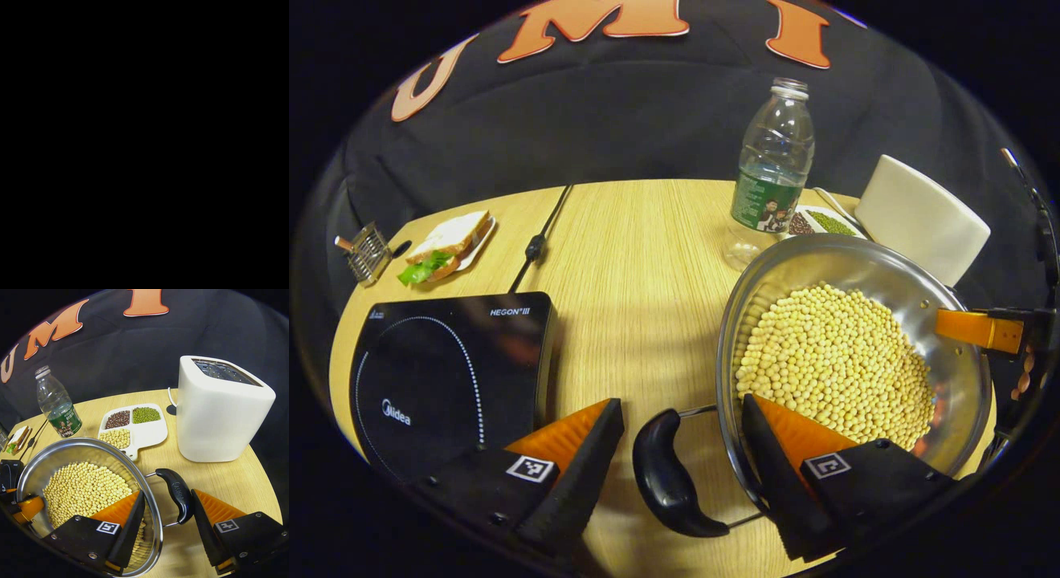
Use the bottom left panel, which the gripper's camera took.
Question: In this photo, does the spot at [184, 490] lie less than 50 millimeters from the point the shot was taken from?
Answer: no

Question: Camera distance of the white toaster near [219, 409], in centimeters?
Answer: The depth is 12.6 centimeters.

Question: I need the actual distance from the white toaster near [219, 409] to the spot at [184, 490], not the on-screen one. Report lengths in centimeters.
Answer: Roughly 10.9 centimeters.

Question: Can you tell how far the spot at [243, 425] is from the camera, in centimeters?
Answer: The depth is 13.2 centimeters.

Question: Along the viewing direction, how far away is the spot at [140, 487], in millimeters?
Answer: 132 millimeters.

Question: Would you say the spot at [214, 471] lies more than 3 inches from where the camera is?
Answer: yes

